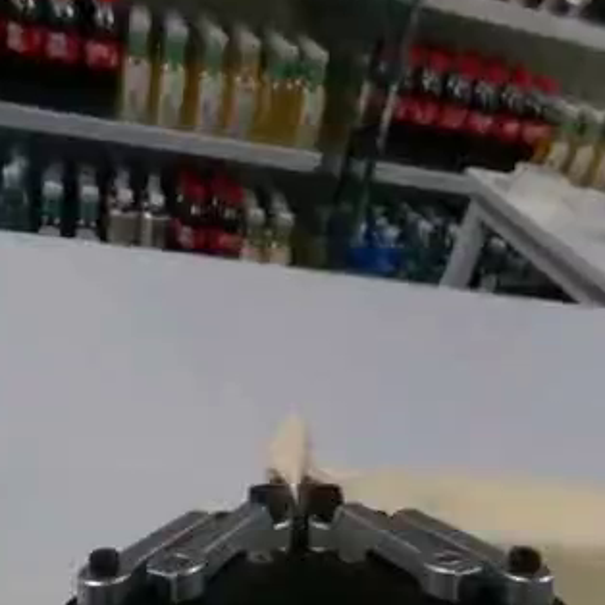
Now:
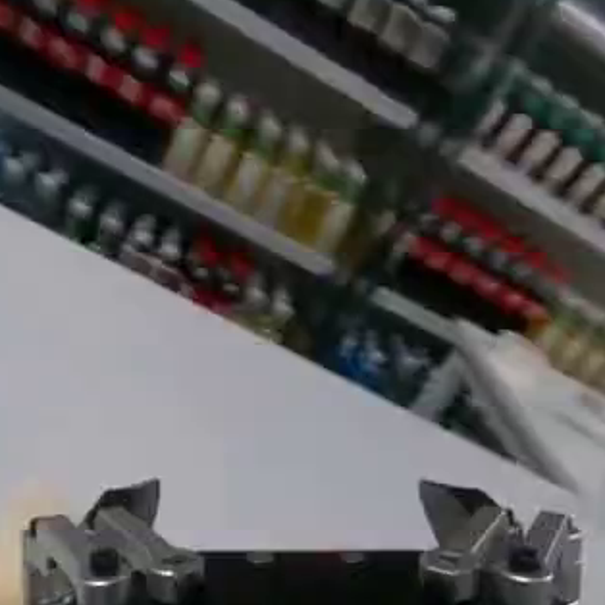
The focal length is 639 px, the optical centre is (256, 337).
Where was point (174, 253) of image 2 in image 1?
[160, 201]
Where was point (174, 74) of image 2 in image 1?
[98, 13]
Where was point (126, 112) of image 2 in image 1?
[63, 73]
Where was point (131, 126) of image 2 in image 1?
[74, 85]
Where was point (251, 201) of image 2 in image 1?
[219, 120]
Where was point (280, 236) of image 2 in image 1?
[260, 145]
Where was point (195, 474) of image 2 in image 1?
[309, 443]
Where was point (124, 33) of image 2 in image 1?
out of view
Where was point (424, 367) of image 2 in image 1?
[439, 225]
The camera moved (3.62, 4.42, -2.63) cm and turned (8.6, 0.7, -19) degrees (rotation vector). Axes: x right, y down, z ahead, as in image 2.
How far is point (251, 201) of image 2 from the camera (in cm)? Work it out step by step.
Same point in image 1: (219, 120)
Lens distortion: small
Corrected for the turn = (219, 120) rotated by (-8.6, -0.7, 19) degrees = (267, 219)
Disparity in y = 219 - 201 = 18 px
Pixels from centre = 219 - 337 = -118 px
Depth = (focal length * move down - pixels from centre * move ahead) / disparity = (639 * 4.42 - (-118) * (-2.63)) / 18 = (2824.38 - 310.34) / 18 = 2514.04 / 18 = 139.7 cm
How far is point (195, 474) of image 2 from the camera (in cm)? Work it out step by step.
Same point in image 1: (309, 443)
Lens distortion: small
Corrected for the turn = (309, 443) rotated by (-8.6, -0.7, 19) degrees = (248, 554)
Disparity in y = 554 - 474 = 80 px
Pixels from centre = 554 - 337 = 217 px
Depth = (focal length * move down - pixels from centre * move ahead) / disparity = (639 * 4.42 - 217 * (-2.63)) / 80 = (2824.38 - (-570.71)) / 80 = 3395.09 / 80 = 42.4 cm
